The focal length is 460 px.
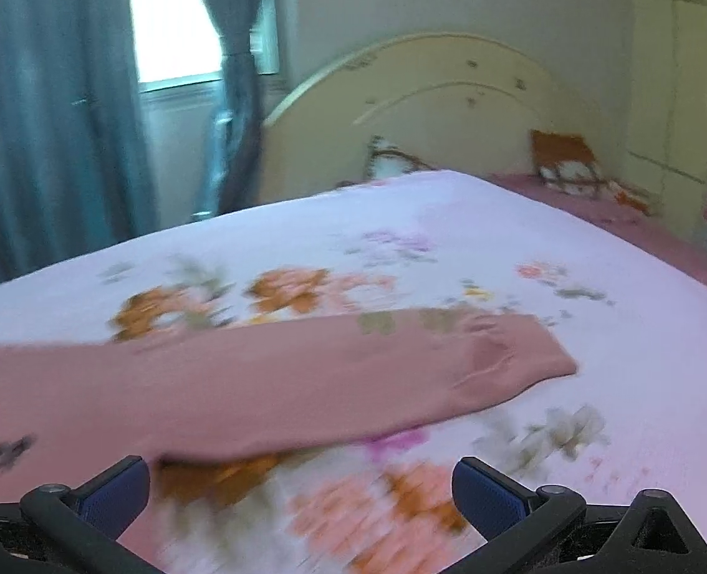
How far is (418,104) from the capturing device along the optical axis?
162.2 centimetres

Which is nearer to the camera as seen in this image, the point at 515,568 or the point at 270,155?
the point at 515,568

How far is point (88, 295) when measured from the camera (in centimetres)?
51.8

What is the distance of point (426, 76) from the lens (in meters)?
1.593

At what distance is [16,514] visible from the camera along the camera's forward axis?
66mm

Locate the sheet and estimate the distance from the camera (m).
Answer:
(644, 354), 0.408 m

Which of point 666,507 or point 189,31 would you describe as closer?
point 666,507

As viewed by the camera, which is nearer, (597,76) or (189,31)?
(189,31)

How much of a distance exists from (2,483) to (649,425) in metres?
0.521

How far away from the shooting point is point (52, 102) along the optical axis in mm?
1088

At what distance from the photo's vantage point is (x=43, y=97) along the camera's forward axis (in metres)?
1.068

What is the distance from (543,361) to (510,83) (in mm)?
1701

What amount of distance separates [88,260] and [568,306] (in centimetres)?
63.4

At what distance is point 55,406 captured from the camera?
339 mm

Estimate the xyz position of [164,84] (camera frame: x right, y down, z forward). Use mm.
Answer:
(-561, -652, 1282)

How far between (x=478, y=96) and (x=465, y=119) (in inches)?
4.73

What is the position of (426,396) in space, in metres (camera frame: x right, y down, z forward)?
(0.058, 0.084, 0.359)

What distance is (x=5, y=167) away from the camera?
109.7cm
